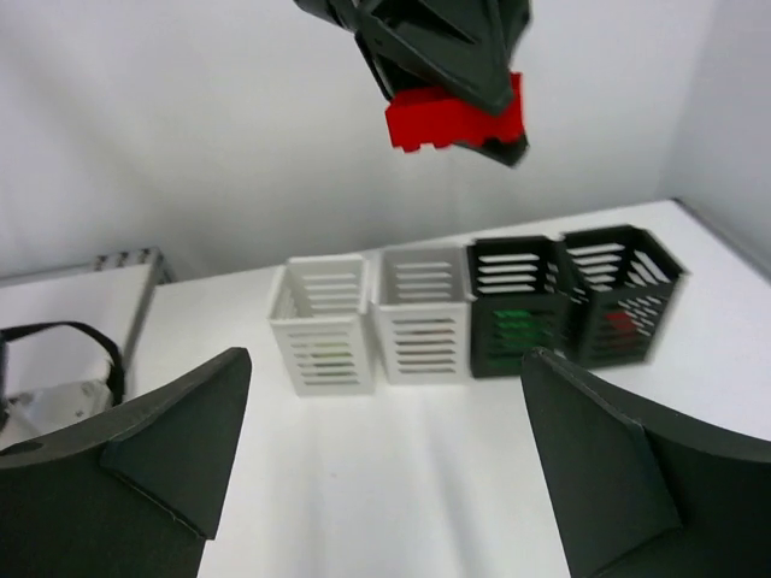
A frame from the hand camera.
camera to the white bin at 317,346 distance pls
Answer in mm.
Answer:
407 mm.
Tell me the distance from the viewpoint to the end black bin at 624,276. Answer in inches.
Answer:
17.9 in.
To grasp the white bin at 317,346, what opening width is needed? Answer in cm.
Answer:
7.8 cm.
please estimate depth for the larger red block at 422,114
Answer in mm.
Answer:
226 mm.
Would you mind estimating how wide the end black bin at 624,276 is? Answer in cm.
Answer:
8.0 cm.
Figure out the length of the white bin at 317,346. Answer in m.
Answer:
0.127 m.
